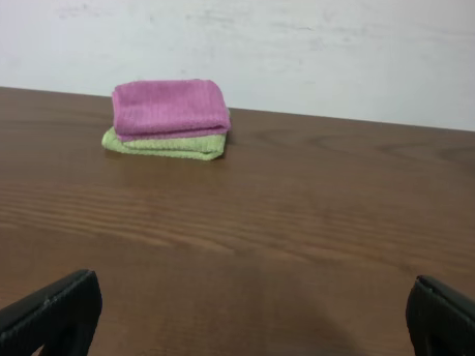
<question>Find the depth of the magenta cloth. Use centimetres. A rough figure will do.</question>
<answer>47 cm.</answer>
<question>What's the end-to-end length of the magenta cloth in centimetres? A rough figure will do.</question>
<answer>15 cm.</answer>
